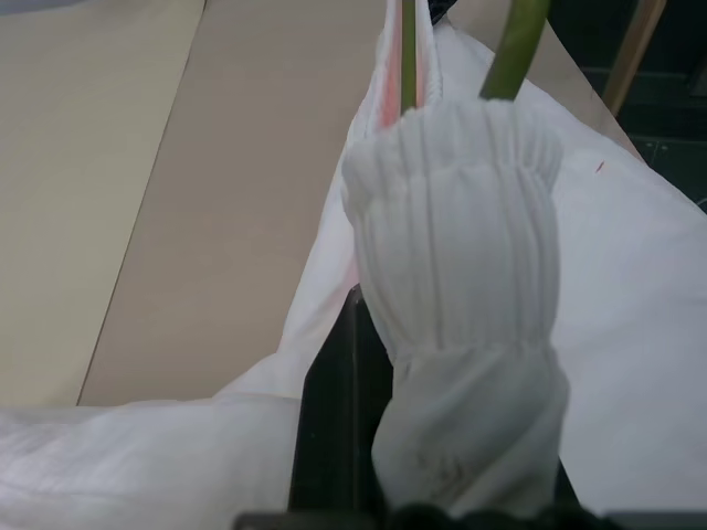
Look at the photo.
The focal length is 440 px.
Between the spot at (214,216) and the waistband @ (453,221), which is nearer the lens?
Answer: waistband @ (453,221)
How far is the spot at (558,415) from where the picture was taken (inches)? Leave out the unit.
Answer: 2.9
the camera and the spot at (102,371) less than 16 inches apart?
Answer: Yes.
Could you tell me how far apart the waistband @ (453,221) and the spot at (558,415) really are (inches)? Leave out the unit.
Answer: 1.5
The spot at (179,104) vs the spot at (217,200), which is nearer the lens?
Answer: spot at (217,200)
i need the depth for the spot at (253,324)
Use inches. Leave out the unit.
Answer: 10.9
